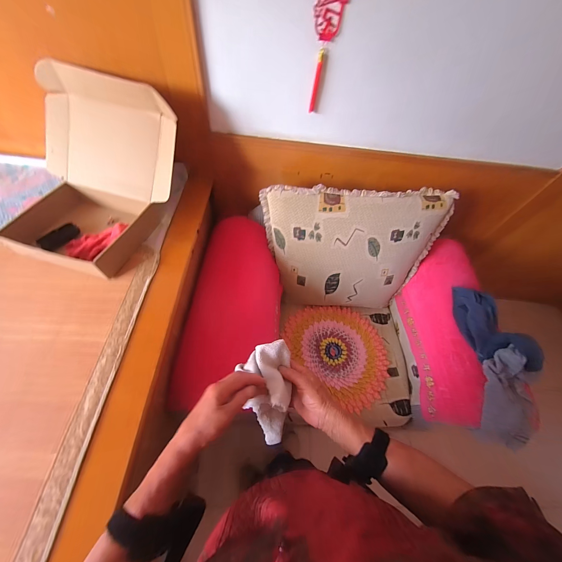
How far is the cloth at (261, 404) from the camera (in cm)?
40.2
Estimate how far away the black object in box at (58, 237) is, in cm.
74.8
